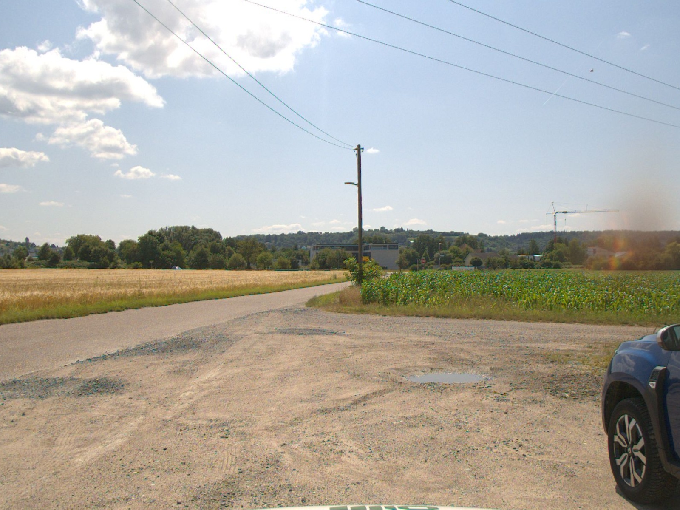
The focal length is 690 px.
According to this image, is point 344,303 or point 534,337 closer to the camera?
point 534,337

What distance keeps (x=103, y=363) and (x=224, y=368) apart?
6.65 ft

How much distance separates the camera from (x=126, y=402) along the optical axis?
7815mm

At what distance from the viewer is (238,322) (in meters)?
18.1

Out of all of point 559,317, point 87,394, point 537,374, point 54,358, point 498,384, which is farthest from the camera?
point 559,317

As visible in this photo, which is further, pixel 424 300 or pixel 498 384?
pixel 424 300

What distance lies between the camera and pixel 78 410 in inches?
295

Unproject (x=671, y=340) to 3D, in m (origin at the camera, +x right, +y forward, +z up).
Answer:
(1.98, 4.09, -0.49)

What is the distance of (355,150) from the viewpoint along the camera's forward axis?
4139 centimetres

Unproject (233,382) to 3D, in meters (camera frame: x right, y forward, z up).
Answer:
(-1.43, 9.29, -1.64)

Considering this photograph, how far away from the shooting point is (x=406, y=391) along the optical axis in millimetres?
8617

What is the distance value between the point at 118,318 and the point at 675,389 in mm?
16572

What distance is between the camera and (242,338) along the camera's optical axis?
46.3 feet

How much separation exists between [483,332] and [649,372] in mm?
11149

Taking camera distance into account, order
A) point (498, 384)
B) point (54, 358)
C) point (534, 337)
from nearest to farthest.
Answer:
1. point (498, 384)
2. point (54, 358)
3. point (534, 337)

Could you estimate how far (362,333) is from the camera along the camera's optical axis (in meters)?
16.0

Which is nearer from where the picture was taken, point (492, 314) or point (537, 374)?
point (537, 374)

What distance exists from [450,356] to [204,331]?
6304mm

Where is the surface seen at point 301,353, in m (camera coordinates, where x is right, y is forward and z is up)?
(-0.67, 12.14, -1.66)

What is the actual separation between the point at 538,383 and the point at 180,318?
40.5ft

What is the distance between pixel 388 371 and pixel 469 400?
2373 mm

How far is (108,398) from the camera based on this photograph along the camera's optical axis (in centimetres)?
807

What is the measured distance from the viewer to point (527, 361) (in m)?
11.2
